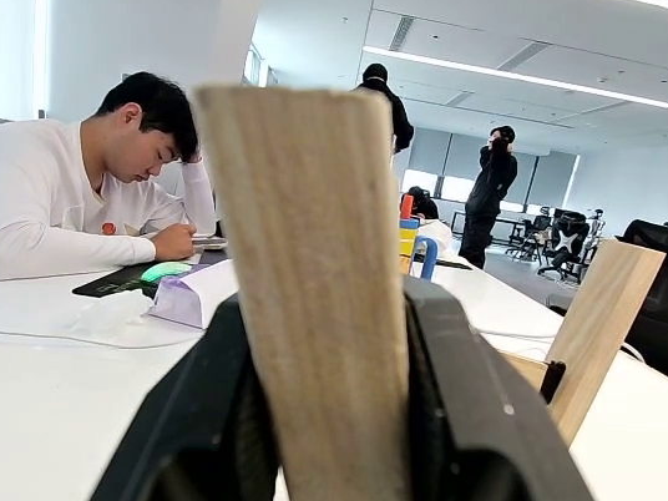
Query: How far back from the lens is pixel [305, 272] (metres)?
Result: Around 0.058 metres.
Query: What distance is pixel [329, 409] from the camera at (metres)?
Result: Maybe 0.062 metres.
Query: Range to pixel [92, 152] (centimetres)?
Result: Close to 84.5 centimetres.
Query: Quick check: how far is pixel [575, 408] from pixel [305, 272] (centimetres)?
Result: Around 28.4 centimetres.
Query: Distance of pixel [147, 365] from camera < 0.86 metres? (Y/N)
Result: Y
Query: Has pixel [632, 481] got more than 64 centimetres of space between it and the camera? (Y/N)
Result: N
